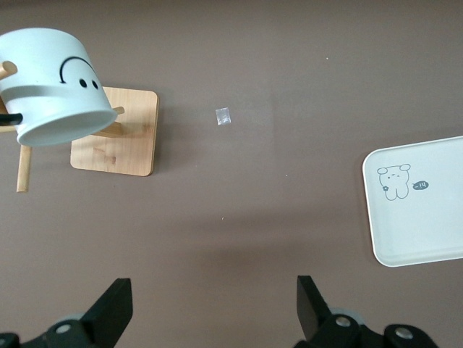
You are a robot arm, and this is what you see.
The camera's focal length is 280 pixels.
Q1. vertical offset, wrist-cam image, gripper line to the cup near 55,93
A: 12.5 centimeters down B: 12.5 centimeters up
A1. B

Q2. find the forward offset of the cup near 55,93 from the fingertips along the tool axis
A: 5.2 centimeters B: 7.9 centimeters C: 3.4 centimeters D: 2.2 centimeters
A2. B

Q3. Should the hand be moved left or right to match up with the cup near 55,93?
A: right B: left
A3. B

